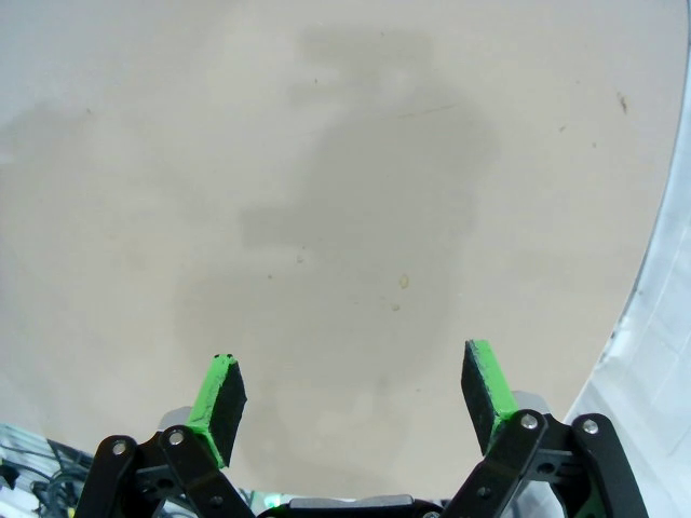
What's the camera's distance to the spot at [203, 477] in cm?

7.8cm

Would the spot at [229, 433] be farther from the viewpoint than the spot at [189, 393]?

nope

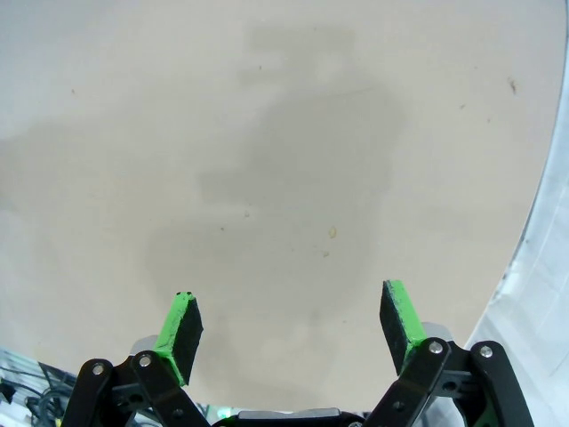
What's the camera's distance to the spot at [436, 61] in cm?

22.9cm

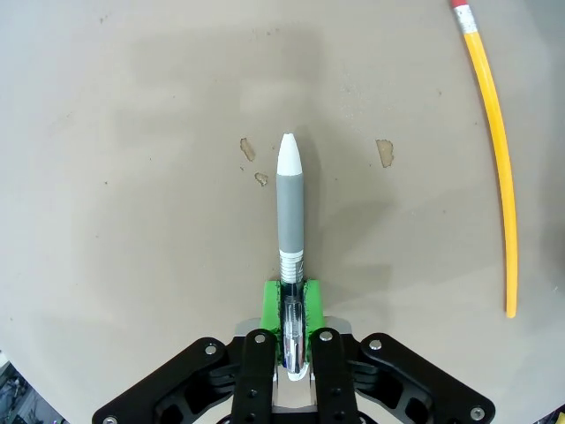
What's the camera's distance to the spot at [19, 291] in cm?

17.4cm

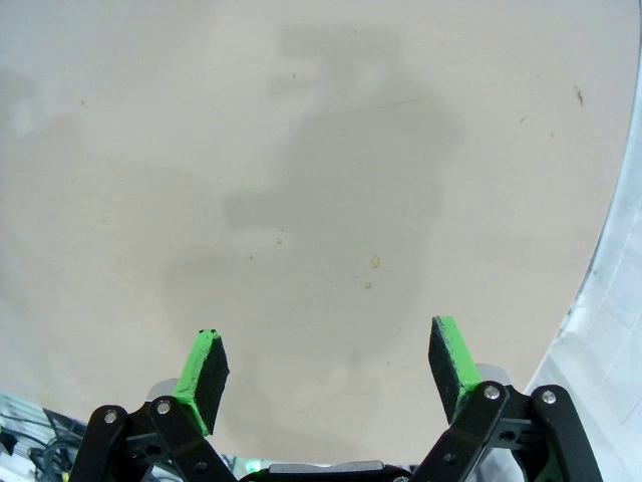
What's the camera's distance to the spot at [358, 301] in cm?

30.3cm

